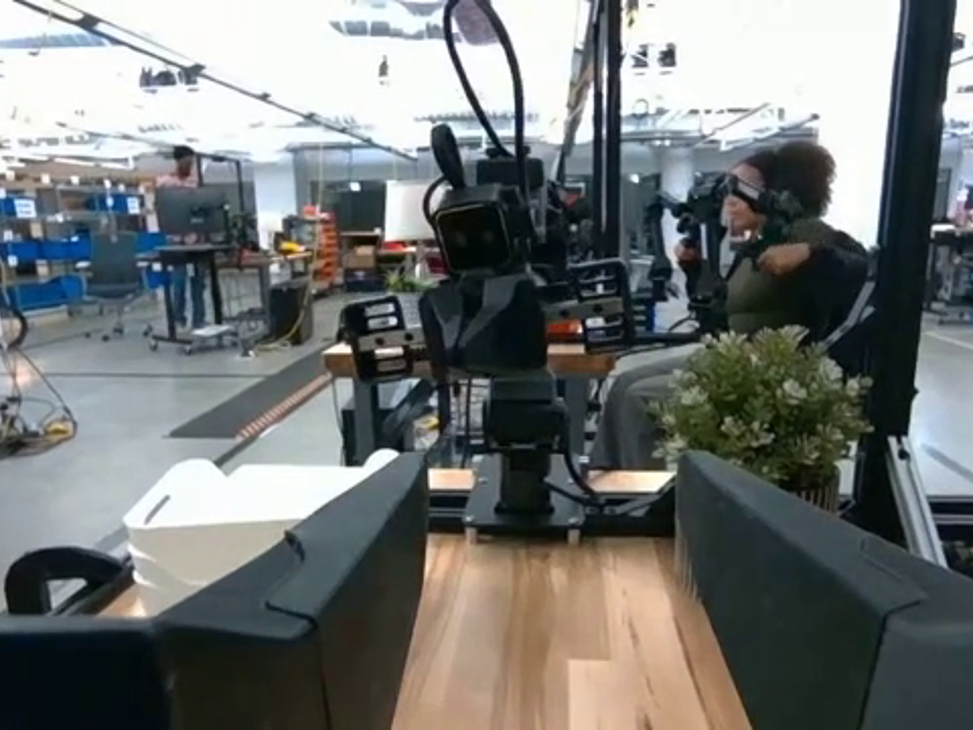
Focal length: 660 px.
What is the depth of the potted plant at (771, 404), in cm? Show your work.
Real span ≈ 14.9 cm
Endpoints: (678, 373), (861, 434)
Span in pixels = √((861 − 678)² + (434 − 373)²) = 193 px
Distance from the camera = focal length × real span / span in pixels = 660 × 14.9 / 193 = 51.0 cm
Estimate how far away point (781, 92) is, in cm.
455.8
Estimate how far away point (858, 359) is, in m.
0.638
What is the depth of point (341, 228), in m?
5.423
